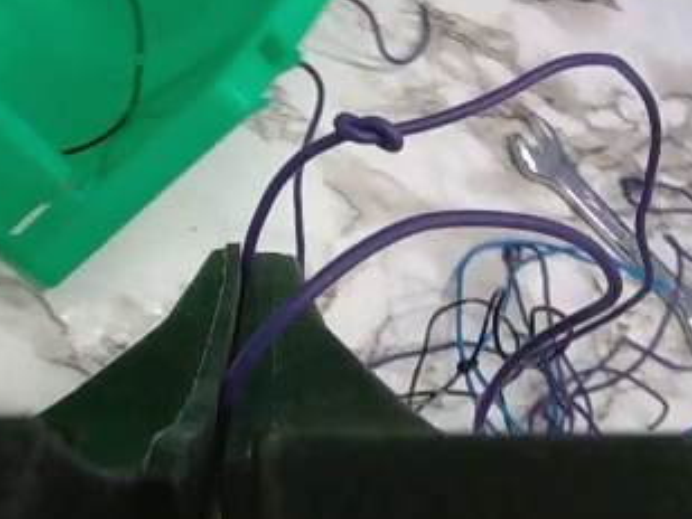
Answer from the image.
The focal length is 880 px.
est. distance the spot at pixel column 32, row 262 to the spot at pixel column 135, row 359 (centimetres) = 11.0
depth to the spot at pixel column 466, row 363 (centimetres) = 31.2
dist the spot at pixel column 484, row 334 to the spot at pixel column 466, row 363 (centimetres) = 1.4
distance from camera to the spot at pixel column 135, row 359 (centimetres) = 9.6
measured depth of the spot at pixel column 274, row 3 (centimetres) = 18.7
camera-to-spot at pixel column 484, row 334 distance (centimetres) = 32.0
